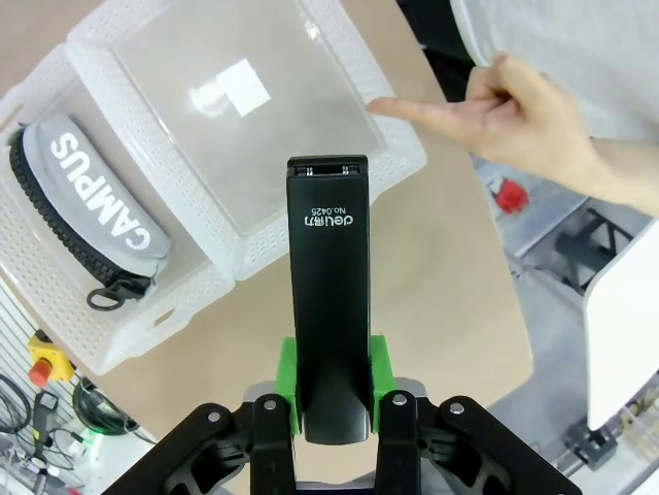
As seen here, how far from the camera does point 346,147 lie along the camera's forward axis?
0.384 m

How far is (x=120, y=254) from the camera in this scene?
0.305 m

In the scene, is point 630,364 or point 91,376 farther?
point 630,364

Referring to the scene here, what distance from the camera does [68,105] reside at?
306 mm

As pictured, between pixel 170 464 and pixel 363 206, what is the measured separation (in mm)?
92

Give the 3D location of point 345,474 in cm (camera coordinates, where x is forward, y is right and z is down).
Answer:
(60.5, 2.5, 40.7)

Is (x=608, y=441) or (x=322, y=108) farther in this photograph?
(x=608, y=441)

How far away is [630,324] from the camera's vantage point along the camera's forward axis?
0.615 meters

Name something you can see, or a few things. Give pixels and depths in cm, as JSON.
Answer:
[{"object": "black stapler", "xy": [327, 268], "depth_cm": 11.9}]

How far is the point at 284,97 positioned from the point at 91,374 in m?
0.449

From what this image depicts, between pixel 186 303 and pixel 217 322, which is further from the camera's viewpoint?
pixel 217 322

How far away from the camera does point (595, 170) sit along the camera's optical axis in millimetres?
205

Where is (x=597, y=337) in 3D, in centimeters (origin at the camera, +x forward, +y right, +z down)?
(59.8, 53.0, 16.8)

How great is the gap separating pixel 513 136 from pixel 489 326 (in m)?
0.386

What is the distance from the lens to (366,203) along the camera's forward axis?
4.54 inches

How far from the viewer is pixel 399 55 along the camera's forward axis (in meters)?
0.355

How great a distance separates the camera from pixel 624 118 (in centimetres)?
30.1

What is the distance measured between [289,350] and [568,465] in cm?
381.5
